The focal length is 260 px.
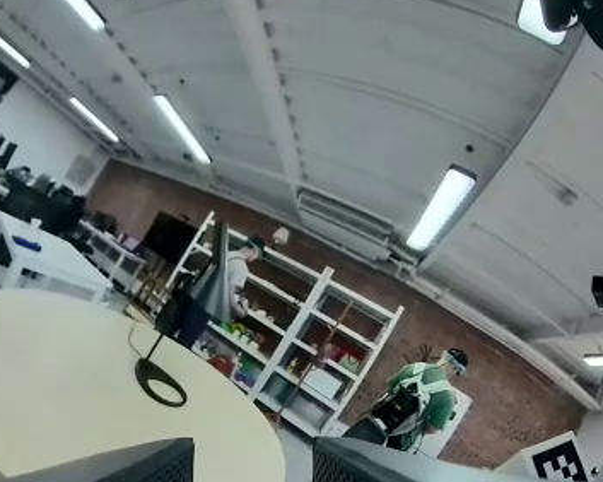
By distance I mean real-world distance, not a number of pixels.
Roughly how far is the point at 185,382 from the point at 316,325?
2.857 metres

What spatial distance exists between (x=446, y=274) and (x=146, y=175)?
5.568m

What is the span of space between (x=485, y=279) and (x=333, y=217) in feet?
6.547

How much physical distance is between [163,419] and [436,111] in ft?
7.347

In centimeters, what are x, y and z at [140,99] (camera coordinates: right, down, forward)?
(-212.8, -216.0, 320.2)

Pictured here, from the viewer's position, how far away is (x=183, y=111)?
3.265 m

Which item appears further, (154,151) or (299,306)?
(154,151)

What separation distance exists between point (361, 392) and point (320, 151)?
2.993 m

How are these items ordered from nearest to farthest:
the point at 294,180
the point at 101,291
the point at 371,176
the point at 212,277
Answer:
the point at 212,277, the point at 101,291, the point at 371,176, the point at 294,180

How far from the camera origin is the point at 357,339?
280.9cm

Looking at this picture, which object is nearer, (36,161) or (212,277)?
(212,277)

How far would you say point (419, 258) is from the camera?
10.877 ft

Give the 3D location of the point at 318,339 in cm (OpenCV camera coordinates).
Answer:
(26.1, 129.4, 329.4)

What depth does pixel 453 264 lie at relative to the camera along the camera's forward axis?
312.1 centimetres

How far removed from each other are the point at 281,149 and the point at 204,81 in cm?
110.4

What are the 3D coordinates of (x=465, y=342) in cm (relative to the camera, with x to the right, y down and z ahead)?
(231.5, 124.3, 317.7)

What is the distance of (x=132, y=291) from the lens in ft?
12.604

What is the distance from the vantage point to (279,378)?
287.0 cm

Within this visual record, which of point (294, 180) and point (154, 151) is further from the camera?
point (154, 151)

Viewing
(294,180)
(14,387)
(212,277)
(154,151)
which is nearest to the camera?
(14,387)

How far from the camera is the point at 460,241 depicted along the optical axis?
2.721 meters

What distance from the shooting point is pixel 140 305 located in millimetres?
3566

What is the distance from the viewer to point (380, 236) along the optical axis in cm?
319.0
